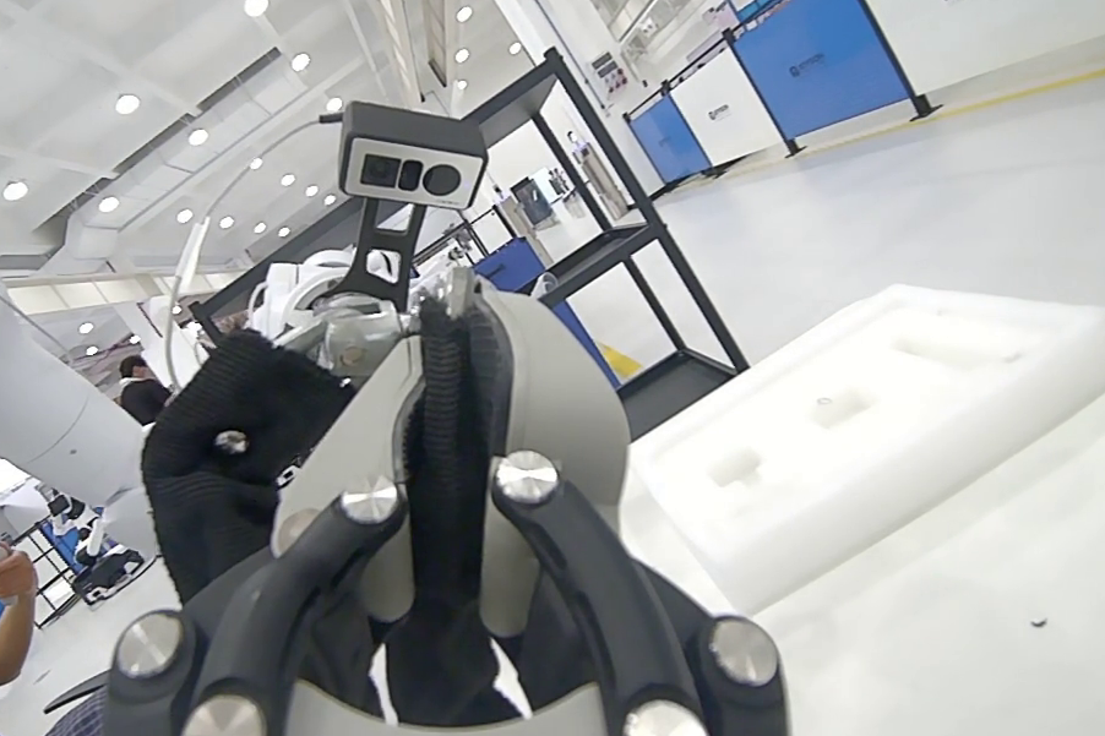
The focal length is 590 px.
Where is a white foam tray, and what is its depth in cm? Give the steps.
Pixel: (881, 420)
Endpoints: (686, 539), (1049, 303)
Size in pixels = sqrt((1049 - 686)**2 + (539 - 303)**2) = 433 px
Actual size ~ 29.9 cm
Distance from the camera = focal length * actual size / size in pixels = 590 * 29.9 / 433 = 40.7 cm
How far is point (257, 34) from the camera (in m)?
4.271
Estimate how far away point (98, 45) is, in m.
3.437
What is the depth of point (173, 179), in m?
5.002
